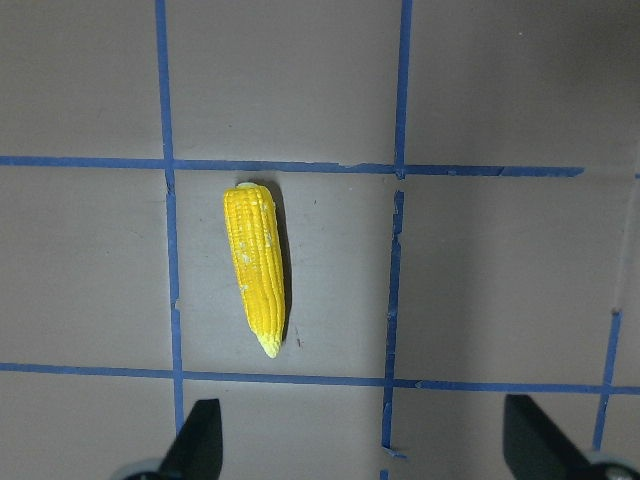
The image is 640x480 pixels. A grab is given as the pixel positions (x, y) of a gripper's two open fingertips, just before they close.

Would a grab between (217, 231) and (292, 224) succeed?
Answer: Yes

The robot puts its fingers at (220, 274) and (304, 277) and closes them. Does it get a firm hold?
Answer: Yes

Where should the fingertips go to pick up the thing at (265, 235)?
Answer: [[232, 275], [294, 267]]

